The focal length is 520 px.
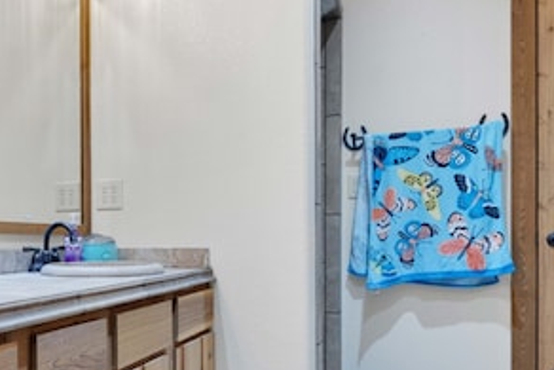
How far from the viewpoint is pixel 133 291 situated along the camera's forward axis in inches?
49.5

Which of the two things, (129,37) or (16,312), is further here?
(129,37)

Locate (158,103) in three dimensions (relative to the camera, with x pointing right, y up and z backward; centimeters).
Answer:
(-46, 31, -199)

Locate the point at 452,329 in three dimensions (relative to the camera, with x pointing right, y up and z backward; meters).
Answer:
(0.80, -0.71, -2.71)

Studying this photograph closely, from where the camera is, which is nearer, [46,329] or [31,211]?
[46,329]

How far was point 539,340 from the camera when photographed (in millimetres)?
2666

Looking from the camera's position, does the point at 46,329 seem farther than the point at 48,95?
No

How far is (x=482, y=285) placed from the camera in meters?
2.72

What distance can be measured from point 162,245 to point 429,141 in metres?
1.46

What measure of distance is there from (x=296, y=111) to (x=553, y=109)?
1446mm

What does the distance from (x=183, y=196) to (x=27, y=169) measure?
0.57 m

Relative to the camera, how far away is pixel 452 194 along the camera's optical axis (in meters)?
2.73

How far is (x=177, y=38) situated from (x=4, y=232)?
3.15ft

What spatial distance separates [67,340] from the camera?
38.8 inches

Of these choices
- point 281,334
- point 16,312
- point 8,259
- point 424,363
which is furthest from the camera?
point 424,363

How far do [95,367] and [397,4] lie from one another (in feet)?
8.04

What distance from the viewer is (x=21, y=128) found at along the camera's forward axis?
1.71m

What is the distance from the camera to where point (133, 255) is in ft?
6.36

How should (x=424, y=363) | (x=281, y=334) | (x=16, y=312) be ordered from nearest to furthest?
1. (x=16, y=312)
2. (x=281, y=334)
3. (x=424, y=363)

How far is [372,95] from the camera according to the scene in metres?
2.92

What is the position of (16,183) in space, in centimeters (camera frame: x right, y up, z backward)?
(-90, 1, -166)

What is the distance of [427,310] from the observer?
2747mm

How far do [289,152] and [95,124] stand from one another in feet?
2.59
